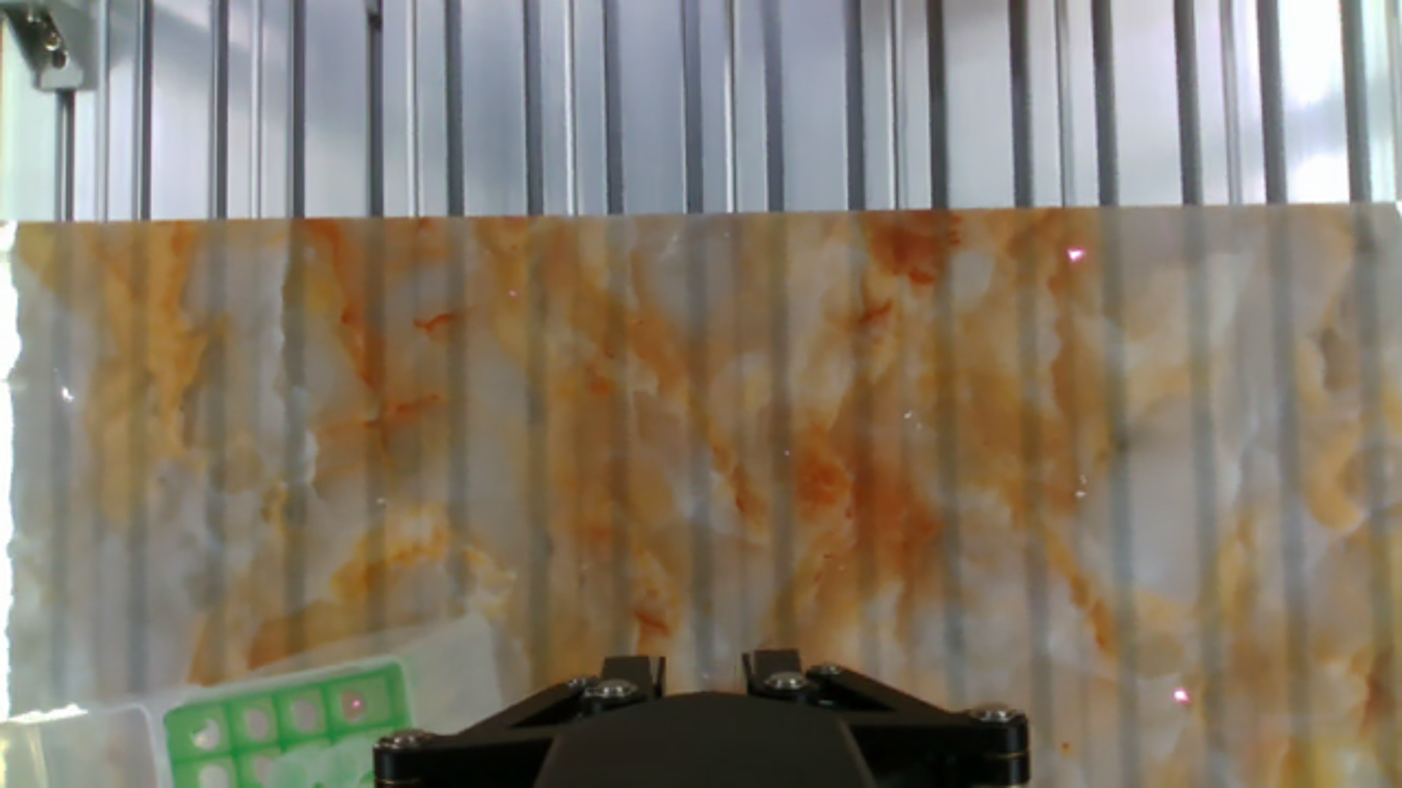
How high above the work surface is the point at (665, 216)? Measured up from the work surface, the point at (665, 216) is at 0.0 cm.
